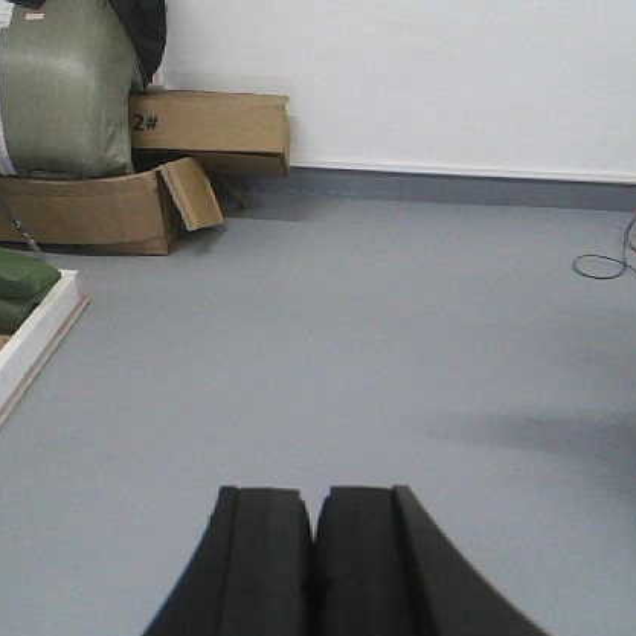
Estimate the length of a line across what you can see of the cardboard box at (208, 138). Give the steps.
Real size ≈ 25.3 cm
Edge pixels: (207, 169), (211, 91)
Size in the image = sqrt((211 - 207)^2 + (169 - 91)^2) = 78 px
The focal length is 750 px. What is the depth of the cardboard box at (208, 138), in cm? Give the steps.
Distance from the camera = focal length * real size / size in the image = 750 * 25.3 / 78 = 243.3 cm
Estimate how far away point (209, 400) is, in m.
1.707
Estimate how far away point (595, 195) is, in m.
2.679
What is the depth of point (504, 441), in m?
1.597
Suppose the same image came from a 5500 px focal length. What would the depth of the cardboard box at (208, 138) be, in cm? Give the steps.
Distance from the camera = focal length * real size / size in the image = 5500 * 25.3 / 78 = 1784.0 cm
